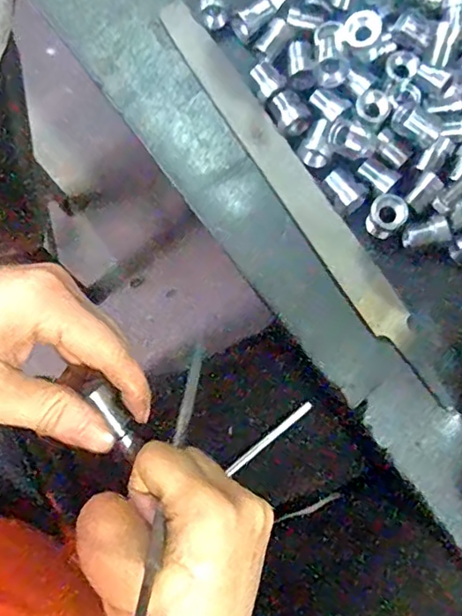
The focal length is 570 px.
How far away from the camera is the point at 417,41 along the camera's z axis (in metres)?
0.337

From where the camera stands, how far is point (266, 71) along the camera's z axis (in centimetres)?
34.6

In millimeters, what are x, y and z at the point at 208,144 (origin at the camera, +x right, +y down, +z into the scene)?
(-14, -102, 360)

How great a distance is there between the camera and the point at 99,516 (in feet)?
0.781

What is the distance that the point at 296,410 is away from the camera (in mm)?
378

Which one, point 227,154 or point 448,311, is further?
point 227,154

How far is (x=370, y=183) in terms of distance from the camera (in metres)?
0.335

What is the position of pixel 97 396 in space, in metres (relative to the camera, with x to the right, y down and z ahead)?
(-0.058, 0.038, 0.246)

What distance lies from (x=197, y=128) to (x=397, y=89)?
0.123m

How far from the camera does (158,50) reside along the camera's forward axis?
37.2 cm

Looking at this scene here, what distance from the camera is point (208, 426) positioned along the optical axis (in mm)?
382

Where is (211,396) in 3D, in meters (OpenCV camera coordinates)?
(-0.013, 0.059, 0.383)

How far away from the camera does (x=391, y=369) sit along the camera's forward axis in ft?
1.063

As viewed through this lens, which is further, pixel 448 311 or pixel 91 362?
pixel 448 311

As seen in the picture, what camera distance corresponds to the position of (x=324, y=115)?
345 mm

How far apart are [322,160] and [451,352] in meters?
0.136

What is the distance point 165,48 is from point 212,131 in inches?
2.59

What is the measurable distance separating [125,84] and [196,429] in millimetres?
230

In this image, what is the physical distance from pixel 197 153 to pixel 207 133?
15 millimetres

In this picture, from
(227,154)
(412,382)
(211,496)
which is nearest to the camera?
(211,496)

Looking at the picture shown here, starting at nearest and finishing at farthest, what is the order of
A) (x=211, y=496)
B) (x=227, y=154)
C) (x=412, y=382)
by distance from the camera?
(x=211, y=496) < (x=412, y=382) < (x=227, y=154)

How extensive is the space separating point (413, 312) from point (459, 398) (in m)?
0.054

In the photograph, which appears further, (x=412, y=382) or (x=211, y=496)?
(x=412, y=382)
